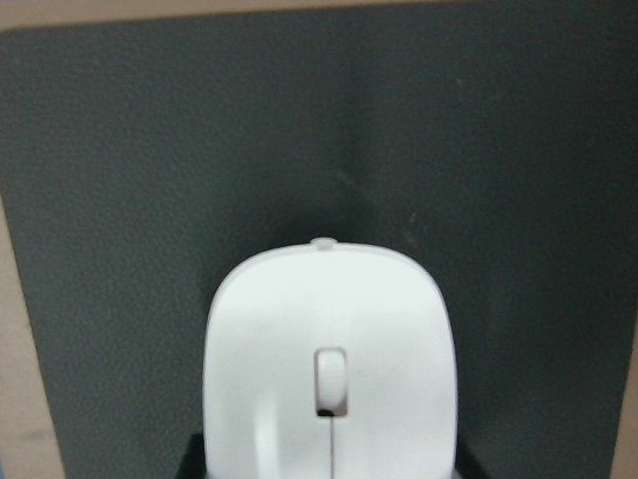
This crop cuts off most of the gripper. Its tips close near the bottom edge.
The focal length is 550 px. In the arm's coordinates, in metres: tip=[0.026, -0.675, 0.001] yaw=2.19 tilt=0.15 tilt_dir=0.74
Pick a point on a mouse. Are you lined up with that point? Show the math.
Mouse: pixel (331, 358)
Going straight down, the gripper lands at: (322, 459)
Offset right in the picture ≈ 0.000 m
Offset up in the picture ≈ 0.044 m
Picture right, in the arm's axes = (cos(yaw), sin(yaw)) = (cos(2.19), sin(2.19)) = (-0.580, 0.814)
Picture up, in the arm's axes = (-sin(yaw), cos(yaw)) = (-0.814, -0.580)
Move = offset right * picture right + offset up * picture up = 0.000 * (-0.580, 0.814) + 0.044 * (-0.814, -0.580) = (-0.036, -0.026) m
Target = tip + move = (0.026, -0.675) + (-0.036, -0.026) = (-0.010, -0.701) m
Distance to move = sqrt((-0.036)^2 + (-0.026)^2) = 0.044 m
Lined up (within 0.02 m)? 0.044 >= 0.02, so no
